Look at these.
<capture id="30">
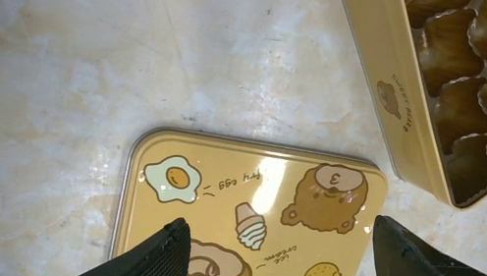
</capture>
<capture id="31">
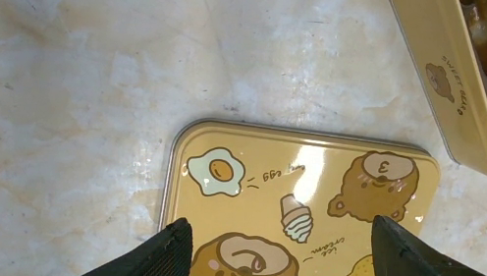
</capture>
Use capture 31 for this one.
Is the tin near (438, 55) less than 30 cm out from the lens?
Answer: Yes.
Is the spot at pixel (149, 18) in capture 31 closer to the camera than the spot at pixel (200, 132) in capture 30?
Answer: Yes.
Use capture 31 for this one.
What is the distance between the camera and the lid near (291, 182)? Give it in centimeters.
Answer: 25.8 cm.
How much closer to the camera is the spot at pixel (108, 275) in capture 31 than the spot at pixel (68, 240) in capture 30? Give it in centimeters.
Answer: 16.4 cm.
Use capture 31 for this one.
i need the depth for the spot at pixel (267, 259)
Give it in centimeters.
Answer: 27.1 cm.
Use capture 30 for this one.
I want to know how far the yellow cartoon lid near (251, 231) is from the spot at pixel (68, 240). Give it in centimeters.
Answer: 11.1 cm.
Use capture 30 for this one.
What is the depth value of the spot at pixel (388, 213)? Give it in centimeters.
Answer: 33.3 cm.
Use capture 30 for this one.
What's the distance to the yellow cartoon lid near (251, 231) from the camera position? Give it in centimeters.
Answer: 28.1 cm.
